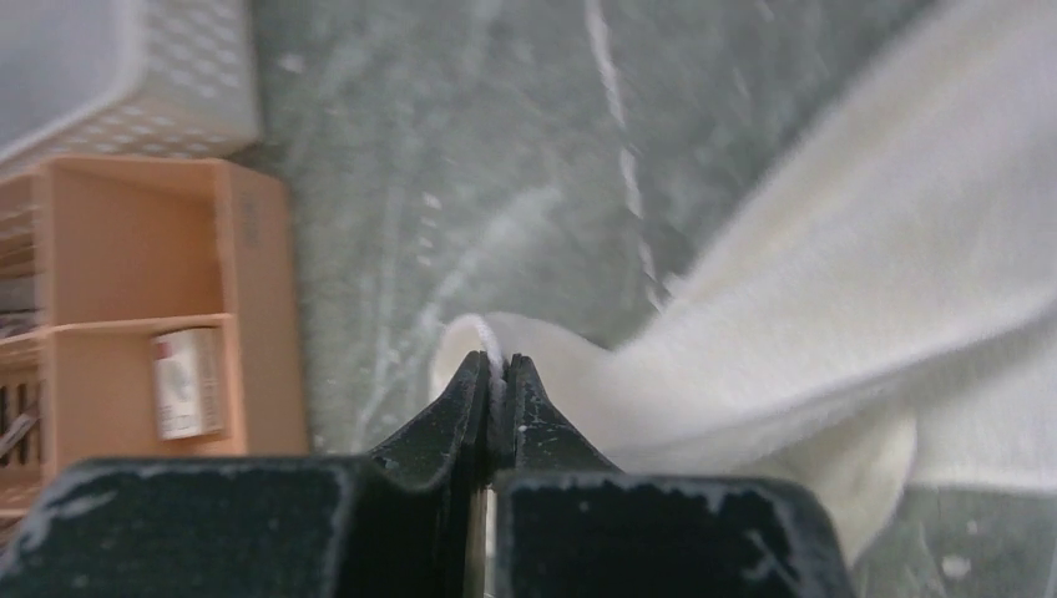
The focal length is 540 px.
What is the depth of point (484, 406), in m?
0.104
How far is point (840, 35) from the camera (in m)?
0.213
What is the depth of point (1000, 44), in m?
0.190
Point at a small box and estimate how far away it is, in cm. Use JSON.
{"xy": [185, 349], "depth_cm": 27.5}
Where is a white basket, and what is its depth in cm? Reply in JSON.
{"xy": [130, 75], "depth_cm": 24.2}
